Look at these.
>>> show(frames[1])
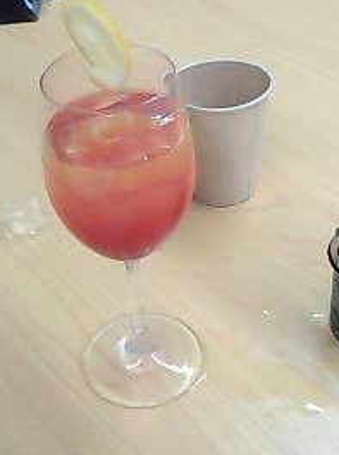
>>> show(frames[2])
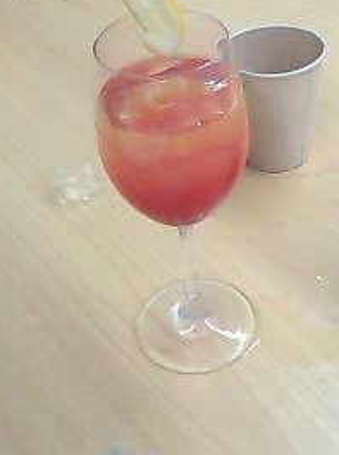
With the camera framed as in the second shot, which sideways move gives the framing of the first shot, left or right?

right

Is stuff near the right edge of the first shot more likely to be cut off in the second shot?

yes

